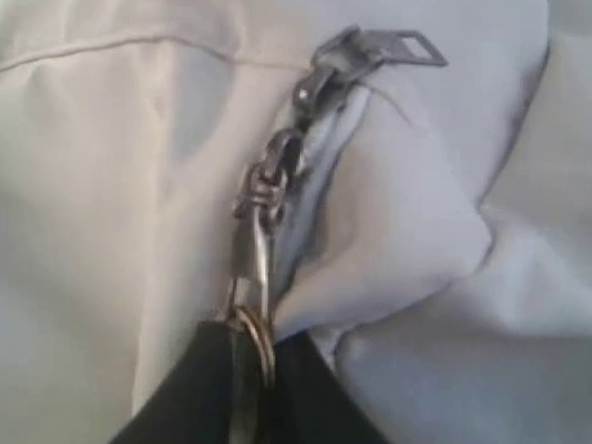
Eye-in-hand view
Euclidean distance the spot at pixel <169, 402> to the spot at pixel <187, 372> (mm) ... 9
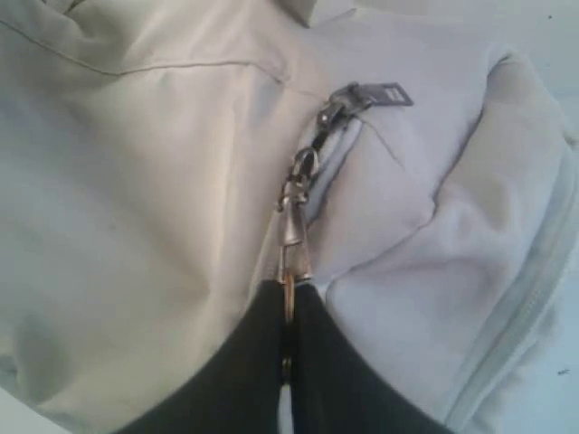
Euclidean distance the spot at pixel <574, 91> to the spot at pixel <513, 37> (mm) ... 57
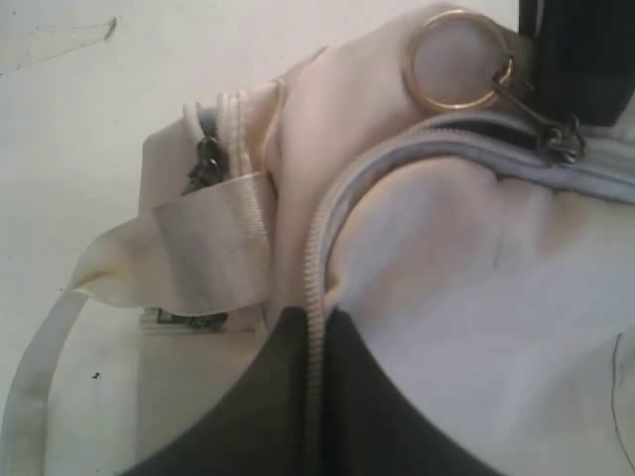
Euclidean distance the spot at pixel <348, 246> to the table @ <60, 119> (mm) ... 236
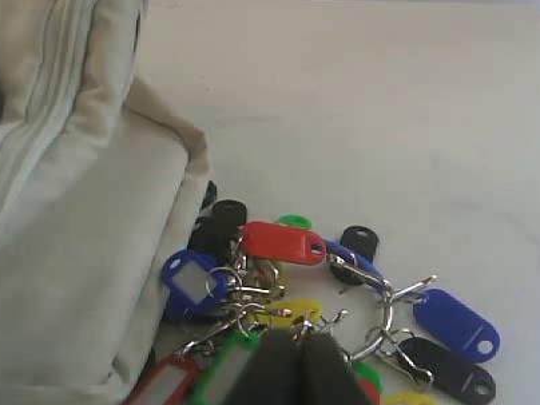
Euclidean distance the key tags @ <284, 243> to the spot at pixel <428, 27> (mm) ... 363
